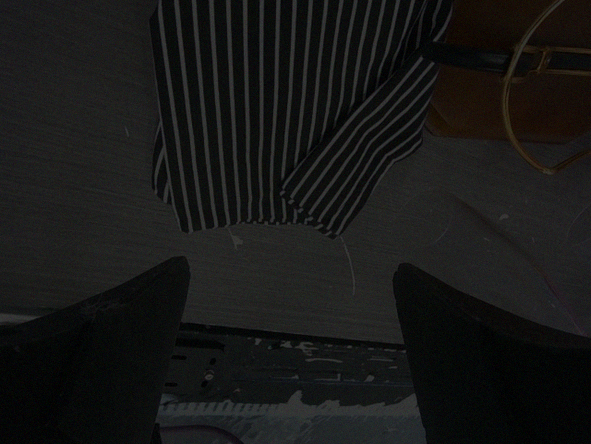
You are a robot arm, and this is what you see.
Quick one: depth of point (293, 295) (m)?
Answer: Roughly 0.362 meters.
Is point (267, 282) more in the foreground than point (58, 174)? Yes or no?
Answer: No.
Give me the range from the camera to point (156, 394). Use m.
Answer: Roughly 0.115 meters.
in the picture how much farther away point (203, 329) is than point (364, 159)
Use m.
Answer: Roughly 0.081 meters.
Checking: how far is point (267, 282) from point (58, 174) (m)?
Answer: Roughly 0.191 meters.
